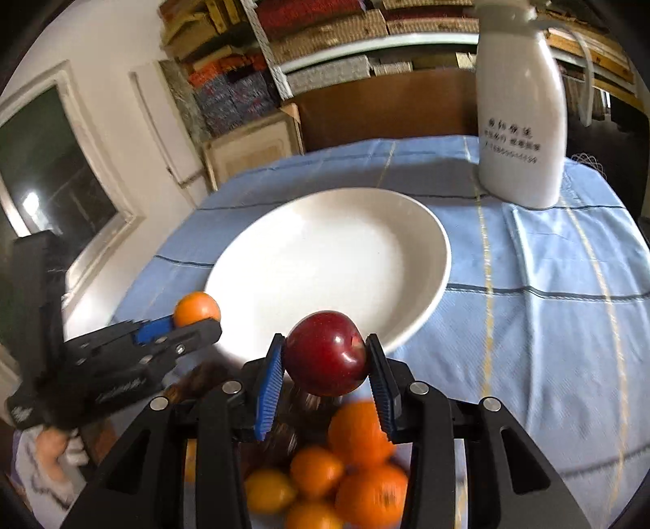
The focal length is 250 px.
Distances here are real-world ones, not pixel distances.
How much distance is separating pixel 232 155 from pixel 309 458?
143.7cm

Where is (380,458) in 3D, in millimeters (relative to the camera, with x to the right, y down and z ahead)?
(31, 107, 117)

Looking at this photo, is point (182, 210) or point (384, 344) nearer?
point (384, 344)

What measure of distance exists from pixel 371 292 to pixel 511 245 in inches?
6.61

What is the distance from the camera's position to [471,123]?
0.767m

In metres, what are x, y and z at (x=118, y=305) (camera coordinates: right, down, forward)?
(-0.424, 0.058, 0.374)

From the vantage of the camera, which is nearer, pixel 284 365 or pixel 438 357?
pixel 284 365

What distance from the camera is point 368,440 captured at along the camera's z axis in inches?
4.64

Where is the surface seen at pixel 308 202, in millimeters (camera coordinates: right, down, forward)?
(-26, -103, 336)

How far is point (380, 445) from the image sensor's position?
4.62 inches

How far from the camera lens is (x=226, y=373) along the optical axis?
207mm

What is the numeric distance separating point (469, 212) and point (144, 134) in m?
1.504

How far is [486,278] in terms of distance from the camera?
0.206 metres

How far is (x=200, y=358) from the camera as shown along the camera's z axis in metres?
0.244

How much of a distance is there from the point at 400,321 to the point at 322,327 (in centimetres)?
10.3

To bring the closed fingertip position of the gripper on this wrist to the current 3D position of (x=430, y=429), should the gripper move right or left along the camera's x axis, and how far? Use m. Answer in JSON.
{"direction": "right", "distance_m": 0.027}

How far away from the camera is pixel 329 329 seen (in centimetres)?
10.3

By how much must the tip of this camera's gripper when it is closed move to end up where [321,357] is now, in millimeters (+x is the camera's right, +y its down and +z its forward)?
(-3, -4, -32)

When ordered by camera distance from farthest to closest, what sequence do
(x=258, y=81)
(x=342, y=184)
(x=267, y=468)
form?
(x=258, y=81) → (x=342, y=184) → (x=267, y=468)

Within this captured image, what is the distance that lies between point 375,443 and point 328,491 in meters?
0.046

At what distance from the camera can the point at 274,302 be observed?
0.851 ft

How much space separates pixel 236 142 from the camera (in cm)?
115.4

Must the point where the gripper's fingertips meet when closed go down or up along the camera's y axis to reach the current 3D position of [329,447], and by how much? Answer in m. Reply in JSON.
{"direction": "down", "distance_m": 0.071}

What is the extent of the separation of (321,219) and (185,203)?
1309 millimetres

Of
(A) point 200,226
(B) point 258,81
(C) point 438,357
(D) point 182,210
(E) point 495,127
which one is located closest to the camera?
(C) point 438,357

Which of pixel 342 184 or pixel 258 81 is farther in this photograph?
pixel 258 81

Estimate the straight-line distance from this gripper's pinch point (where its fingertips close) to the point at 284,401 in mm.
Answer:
77
